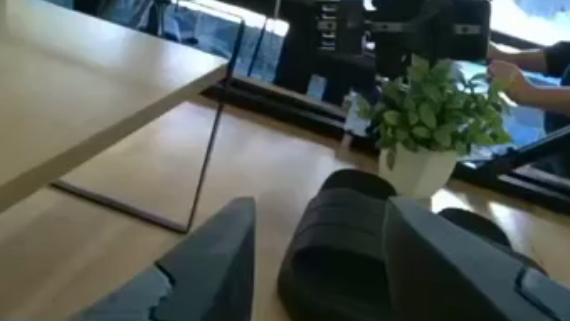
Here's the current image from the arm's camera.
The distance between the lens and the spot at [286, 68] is 44.7 inches.
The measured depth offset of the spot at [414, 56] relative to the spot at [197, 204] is 3.7 inches.
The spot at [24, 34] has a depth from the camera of 13.2 inches.
